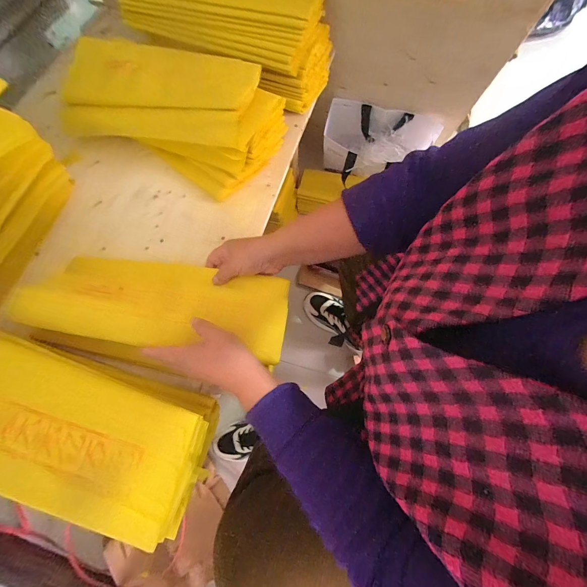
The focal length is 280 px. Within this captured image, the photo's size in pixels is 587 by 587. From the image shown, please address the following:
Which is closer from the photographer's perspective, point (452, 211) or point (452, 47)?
point (452, 211)

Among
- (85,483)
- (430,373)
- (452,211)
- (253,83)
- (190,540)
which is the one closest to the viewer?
(430,373)

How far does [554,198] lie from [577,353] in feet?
0.28

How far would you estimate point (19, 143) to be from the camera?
16.63 inches

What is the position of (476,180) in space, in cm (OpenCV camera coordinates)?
(13.5, -8.4, 20.7)

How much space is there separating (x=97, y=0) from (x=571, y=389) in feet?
4.21

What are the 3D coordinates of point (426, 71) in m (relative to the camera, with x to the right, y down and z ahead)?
(0.322, -0.537, 0.679)

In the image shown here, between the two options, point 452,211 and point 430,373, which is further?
point 452,211

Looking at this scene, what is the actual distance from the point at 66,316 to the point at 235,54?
55.3cm

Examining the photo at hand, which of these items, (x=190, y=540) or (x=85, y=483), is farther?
(x=190, y=540)

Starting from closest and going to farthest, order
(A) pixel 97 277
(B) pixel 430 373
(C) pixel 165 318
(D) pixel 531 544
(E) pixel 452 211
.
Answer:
(D) pixel 531 544, (B) pixel 430 373, (E) pixel 452 211, (C) pixel 165 318, (A) pixel 97 277

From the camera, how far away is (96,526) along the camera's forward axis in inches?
11.26

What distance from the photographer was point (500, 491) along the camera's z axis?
14.4 cm

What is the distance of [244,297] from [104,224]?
338mm

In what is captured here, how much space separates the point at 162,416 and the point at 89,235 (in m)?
0.40

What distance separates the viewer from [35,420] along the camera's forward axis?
0.31 meters

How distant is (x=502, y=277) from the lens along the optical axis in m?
0.18

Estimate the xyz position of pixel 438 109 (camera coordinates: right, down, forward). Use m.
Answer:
(0.404, -0.512, 0.778)

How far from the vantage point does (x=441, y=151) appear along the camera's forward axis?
293 mm

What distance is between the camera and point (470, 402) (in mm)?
166

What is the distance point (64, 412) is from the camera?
1.021 feet

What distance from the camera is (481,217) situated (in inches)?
7.95

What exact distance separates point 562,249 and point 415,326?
90mm
